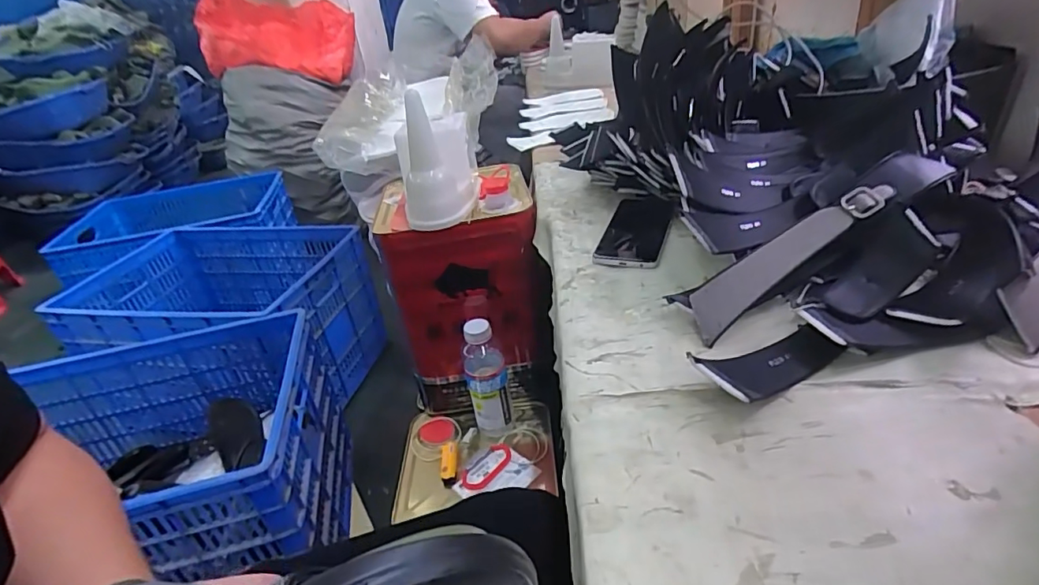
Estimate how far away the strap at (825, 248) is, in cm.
47.3
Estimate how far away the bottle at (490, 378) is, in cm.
81.5
